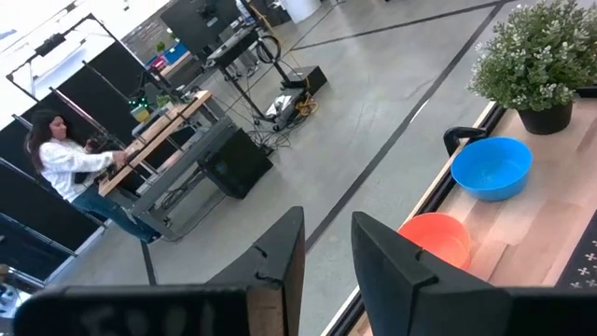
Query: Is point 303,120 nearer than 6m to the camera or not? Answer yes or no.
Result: yes
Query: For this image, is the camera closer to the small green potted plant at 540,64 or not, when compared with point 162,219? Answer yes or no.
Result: yes
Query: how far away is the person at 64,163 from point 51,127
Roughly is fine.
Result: 0.3m
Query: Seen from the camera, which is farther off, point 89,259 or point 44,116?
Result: point 89,259
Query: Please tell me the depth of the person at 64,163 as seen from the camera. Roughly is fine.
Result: 2.3m
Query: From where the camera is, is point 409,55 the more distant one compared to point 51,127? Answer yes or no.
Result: yes
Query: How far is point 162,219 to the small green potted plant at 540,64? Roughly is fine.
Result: 3.0m
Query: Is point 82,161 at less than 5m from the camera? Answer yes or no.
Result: yes
